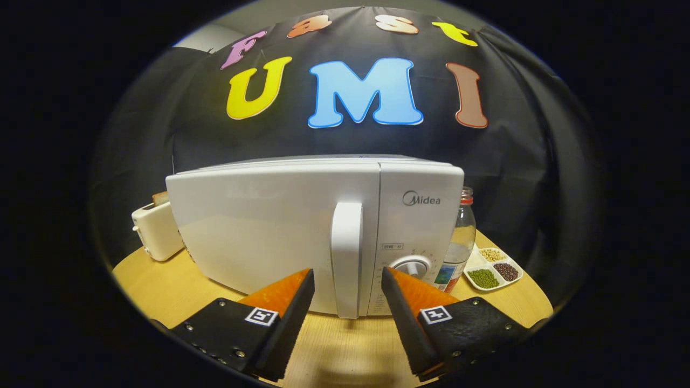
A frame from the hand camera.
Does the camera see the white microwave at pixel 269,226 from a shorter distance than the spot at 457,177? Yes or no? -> no
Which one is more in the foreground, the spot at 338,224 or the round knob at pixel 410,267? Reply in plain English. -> Checking the spot at 338,224 against the round knob at pixel 410,267, the one with less depth is the spot at 338,224.
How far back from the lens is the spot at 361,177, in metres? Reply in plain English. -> The depth of the spot at 361,177 is 0.12 metres.
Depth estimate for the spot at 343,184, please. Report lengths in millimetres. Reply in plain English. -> Measured from the camera, the spot at 343,184 is 120 millimetres away.
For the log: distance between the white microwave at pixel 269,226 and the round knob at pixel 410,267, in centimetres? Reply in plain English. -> The white microwave at pixel 269,226 and the round knob at pixel 410,267 are 13 centimetres apart.
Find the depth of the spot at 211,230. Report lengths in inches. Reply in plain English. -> The camera sees the spot at 211,230 at a depth of 6 inches.
